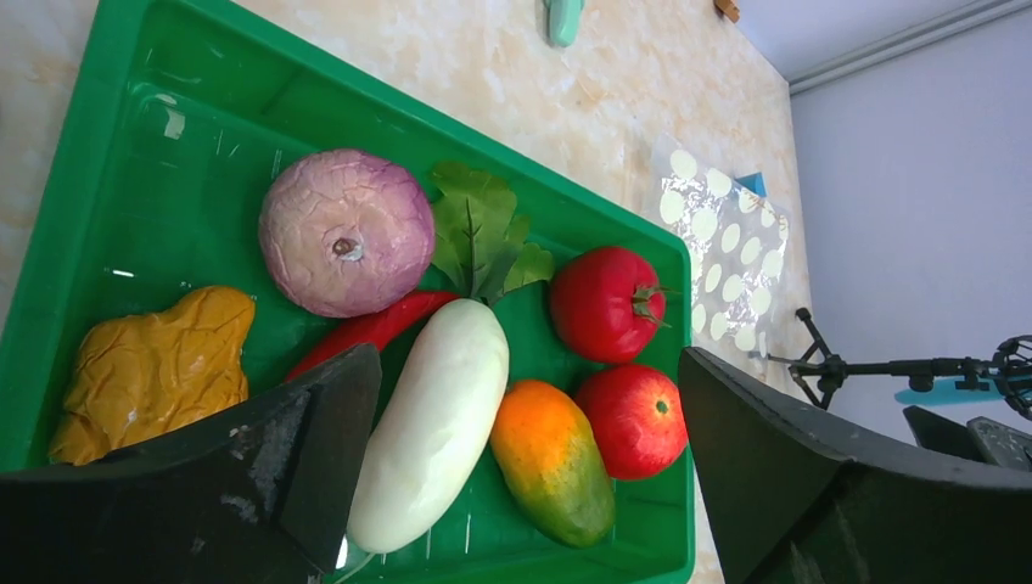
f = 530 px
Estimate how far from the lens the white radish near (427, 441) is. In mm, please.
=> Around 237 millimeters
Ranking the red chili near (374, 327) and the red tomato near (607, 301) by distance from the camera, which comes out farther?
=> The red tomato
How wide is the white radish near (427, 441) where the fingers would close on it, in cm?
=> Around 5 centimeters
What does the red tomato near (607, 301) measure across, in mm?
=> Around 77 millimeters
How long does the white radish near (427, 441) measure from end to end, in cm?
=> Around 13 centimeters
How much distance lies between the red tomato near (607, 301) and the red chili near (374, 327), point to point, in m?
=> Around 0.15 meters
